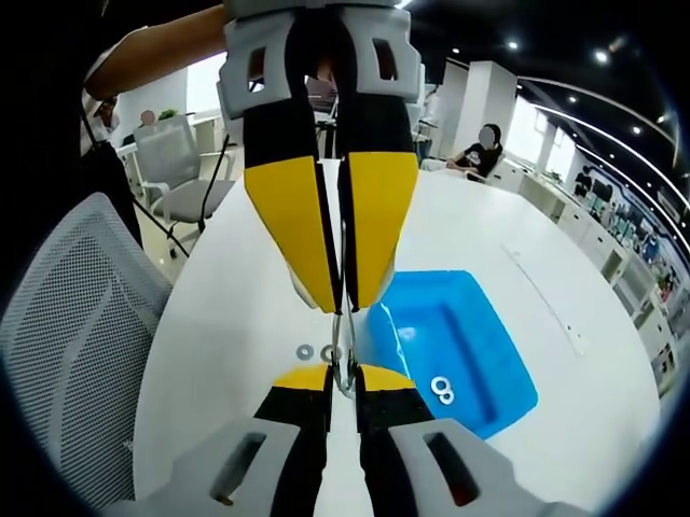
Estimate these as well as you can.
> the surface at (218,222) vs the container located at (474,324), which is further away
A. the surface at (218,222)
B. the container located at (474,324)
A.
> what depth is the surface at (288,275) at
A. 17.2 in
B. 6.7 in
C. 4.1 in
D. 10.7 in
D.
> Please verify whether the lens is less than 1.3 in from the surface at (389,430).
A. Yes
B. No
B.
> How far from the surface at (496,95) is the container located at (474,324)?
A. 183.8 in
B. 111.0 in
A.
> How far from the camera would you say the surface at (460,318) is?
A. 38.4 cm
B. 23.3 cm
B.
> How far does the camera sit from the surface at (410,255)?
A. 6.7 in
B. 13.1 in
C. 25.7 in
B.
